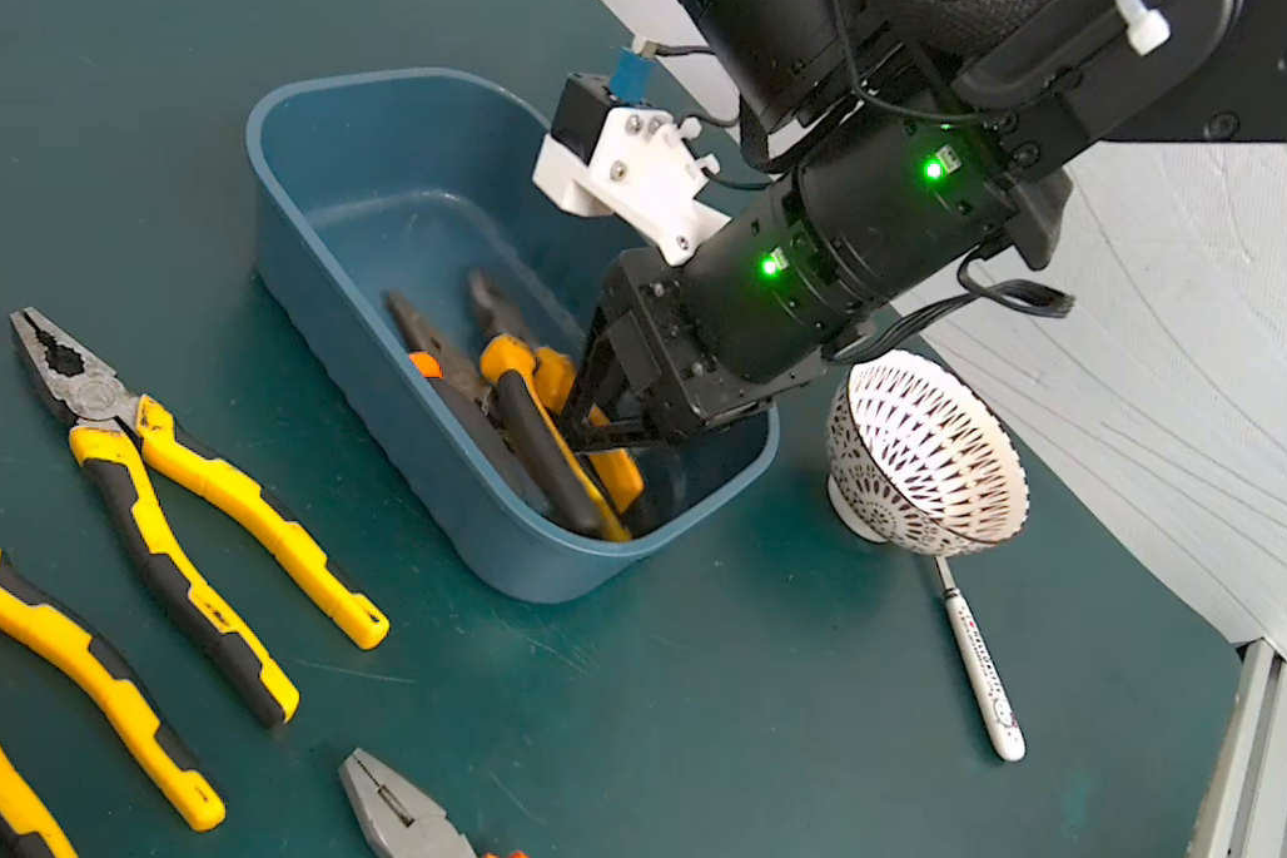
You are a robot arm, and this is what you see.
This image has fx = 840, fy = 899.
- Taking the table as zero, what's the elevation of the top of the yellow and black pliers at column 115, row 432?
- about 16 mm
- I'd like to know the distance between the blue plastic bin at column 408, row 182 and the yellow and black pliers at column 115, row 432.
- about 205 mm
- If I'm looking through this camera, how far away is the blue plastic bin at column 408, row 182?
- about 434 mm
